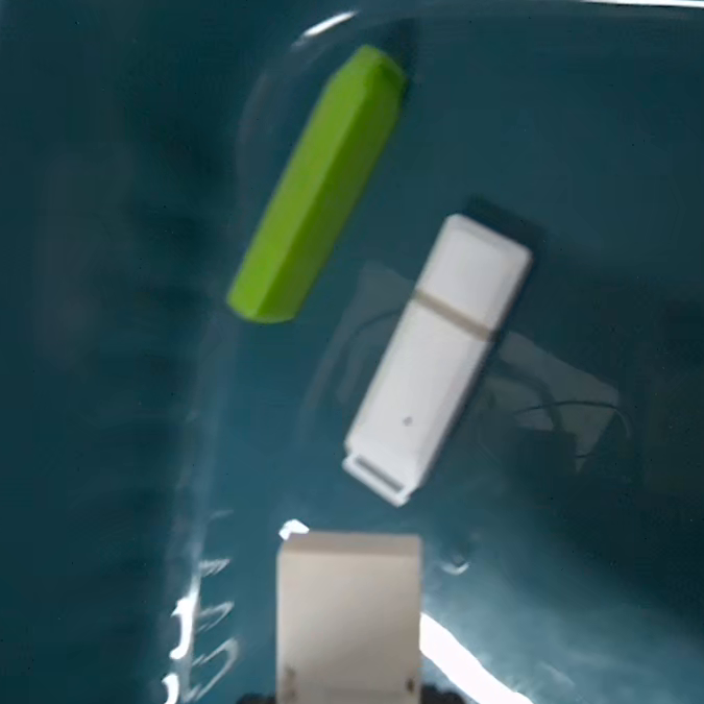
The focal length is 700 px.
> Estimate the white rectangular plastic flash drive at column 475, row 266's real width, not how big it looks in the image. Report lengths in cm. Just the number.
1.8
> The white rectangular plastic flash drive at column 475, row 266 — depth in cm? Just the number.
13.5
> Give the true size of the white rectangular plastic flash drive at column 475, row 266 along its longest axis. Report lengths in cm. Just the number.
5.5
